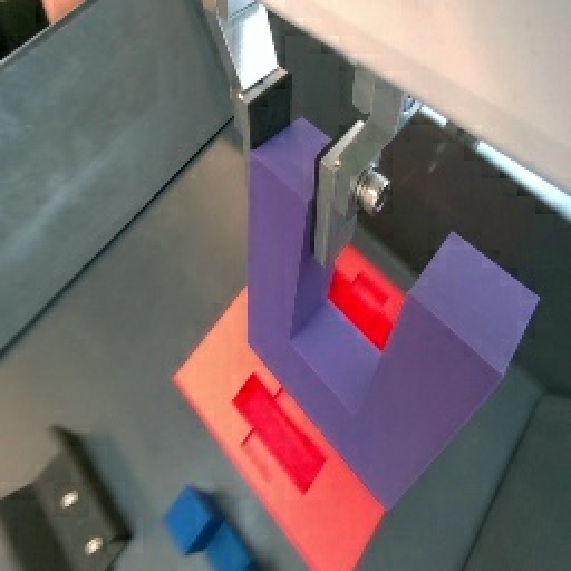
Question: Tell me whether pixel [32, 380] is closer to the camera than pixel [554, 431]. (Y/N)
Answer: N

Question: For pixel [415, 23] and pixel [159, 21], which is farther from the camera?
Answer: pixel [159, 21]

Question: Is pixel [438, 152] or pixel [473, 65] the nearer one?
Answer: pixel [473, 65]

